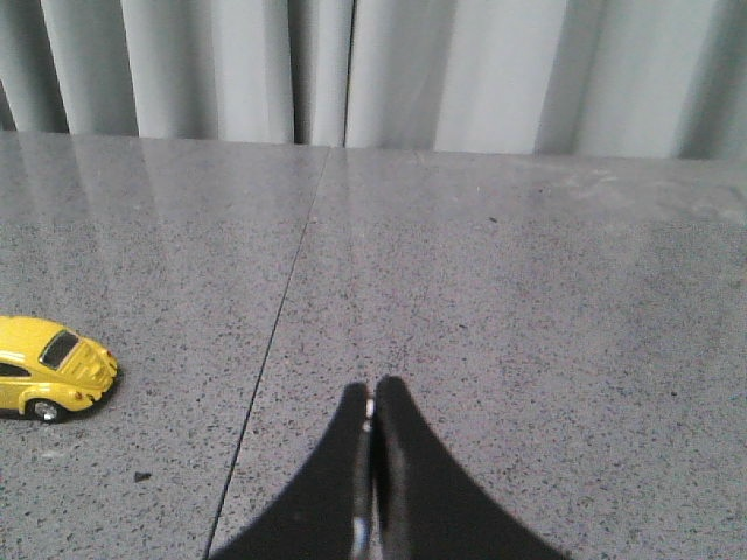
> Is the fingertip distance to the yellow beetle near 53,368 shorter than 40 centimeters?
yes
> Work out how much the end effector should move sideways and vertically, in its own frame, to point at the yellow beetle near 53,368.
left 16.4 centimeters, down 7.9 centimeters
